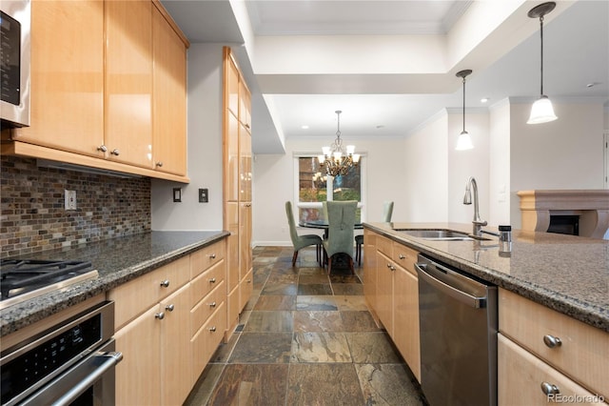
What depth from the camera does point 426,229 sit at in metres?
2.24

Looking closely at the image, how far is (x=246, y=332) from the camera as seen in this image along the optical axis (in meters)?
2.25

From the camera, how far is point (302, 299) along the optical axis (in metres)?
2.97

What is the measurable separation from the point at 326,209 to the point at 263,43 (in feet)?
7.55

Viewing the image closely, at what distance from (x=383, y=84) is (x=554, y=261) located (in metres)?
2.37

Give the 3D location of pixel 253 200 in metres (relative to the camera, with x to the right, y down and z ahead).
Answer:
(-1.23, -0.06, 6.49)

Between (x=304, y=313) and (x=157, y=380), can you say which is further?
(x=304, y=313)

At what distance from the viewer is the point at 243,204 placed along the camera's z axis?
8.30 ft

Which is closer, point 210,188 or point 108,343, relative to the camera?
point 108,343

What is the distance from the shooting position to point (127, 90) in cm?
139

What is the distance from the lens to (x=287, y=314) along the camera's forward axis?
102 inches

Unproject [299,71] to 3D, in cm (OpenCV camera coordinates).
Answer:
(-5, -128, 260)

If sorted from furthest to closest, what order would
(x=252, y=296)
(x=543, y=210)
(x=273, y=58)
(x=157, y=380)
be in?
(x=543, y=210) → (x=252, y=296) → (x=273, y=58) → (x=157, y=380)

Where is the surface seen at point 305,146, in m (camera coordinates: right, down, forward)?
(0.03, -1.36, 6.45)

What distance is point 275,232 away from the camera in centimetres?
648

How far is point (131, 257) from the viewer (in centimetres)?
111

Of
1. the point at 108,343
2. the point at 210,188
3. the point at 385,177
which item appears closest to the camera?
the point at 108,343

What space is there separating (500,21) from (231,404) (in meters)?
3.05

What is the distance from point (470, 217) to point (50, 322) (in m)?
5.39

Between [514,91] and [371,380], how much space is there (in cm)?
447

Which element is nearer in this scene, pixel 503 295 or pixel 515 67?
pixel 503 295

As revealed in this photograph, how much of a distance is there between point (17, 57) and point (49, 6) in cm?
33

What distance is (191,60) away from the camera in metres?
2.12
